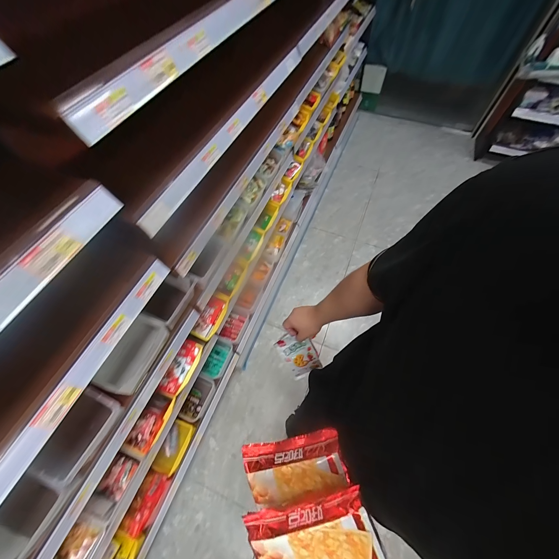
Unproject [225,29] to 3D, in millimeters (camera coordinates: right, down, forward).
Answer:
(-156, -728, 745)

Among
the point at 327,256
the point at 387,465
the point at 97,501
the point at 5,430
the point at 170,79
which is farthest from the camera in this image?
the point at 327,256

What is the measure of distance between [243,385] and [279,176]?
3.513 feet

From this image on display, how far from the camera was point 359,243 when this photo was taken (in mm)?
1788

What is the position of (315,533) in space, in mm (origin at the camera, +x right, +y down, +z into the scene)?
(35, 244, 246)

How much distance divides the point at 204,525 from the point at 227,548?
12.4 centimetres

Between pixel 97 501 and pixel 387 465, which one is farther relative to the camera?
pixel 97 501

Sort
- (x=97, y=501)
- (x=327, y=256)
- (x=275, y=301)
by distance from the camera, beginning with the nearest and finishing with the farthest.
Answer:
(x=97, y=501) → (x=275, y=301) → (x=327, y=256)

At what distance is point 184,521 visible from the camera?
1.068 meters

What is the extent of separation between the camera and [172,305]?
0.807 metres

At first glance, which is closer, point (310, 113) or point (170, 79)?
point (170, 79)

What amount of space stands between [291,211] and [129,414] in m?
1.425

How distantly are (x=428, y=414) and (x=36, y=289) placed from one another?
0.609 m

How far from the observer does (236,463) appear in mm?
1165

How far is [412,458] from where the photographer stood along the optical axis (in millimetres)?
377

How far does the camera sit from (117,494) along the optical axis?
0.749 meters

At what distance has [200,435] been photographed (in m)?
1.087

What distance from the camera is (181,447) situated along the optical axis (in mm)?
1026

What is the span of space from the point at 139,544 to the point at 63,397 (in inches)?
33.57

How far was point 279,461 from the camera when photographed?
12.25 inches

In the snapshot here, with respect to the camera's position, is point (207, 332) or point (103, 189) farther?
point (207, 332)

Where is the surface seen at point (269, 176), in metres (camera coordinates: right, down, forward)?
(-0.041, -0.410, 1.015)

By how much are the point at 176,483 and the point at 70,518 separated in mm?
432
